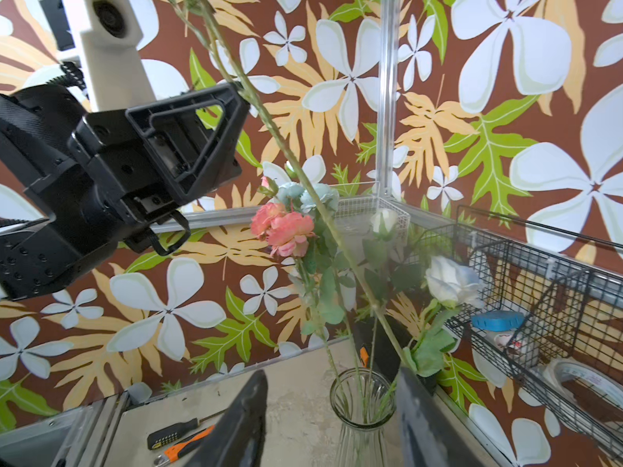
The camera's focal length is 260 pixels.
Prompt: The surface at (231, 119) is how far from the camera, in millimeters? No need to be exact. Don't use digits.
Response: one hundred seventy millimetres

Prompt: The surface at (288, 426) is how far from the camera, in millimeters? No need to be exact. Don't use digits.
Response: five hundred seventy-four millimetres

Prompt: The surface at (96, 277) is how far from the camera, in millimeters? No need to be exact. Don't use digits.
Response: five hundred ninety-seven millimetres

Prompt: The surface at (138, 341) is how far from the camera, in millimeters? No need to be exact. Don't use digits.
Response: six hundred sixty-seven millimetres

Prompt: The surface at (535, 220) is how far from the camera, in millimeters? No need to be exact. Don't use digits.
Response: three hundred ninety millimetres

